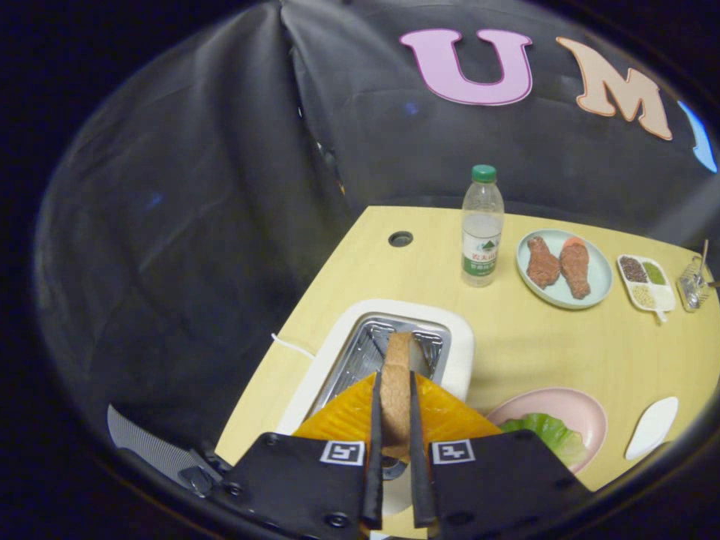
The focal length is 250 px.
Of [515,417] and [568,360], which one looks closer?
[515,417]

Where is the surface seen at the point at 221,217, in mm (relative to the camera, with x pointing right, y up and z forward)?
(-336, 145, 512)

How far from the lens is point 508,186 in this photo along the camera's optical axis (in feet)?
1.83

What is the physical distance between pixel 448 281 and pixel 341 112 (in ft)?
1.96

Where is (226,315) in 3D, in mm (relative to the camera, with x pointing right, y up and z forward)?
(-364, -132, 586)

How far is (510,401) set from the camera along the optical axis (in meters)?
0.22

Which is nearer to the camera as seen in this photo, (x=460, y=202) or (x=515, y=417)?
(x=515, y=417)

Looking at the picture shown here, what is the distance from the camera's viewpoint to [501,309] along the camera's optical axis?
35.3 cm

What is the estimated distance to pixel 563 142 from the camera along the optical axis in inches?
14.59

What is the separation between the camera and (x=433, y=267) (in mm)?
469

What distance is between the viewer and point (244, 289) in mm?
618

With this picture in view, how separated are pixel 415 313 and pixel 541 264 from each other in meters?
0.34

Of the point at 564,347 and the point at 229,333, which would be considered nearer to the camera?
the point at 564,347

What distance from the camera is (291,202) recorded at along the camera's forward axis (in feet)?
2.18

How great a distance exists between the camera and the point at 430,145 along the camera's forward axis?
569mm

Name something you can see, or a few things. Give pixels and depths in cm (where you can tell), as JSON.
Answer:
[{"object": "wooden table", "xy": [550, 352], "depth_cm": 26.5}, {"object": "wire holder", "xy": [693, 283]}, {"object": "white toaster", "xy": [454, 337], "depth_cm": 17.2}, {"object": "pink plate", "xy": [580, 409], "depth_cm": 16.7}, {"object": "white oval dish", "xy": [652, 427]}, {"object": "water bottle", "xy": [481, 225]}]

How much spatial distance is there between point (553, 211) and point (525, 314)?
45.4cm

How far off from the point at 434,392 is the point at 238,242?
1.973 feet
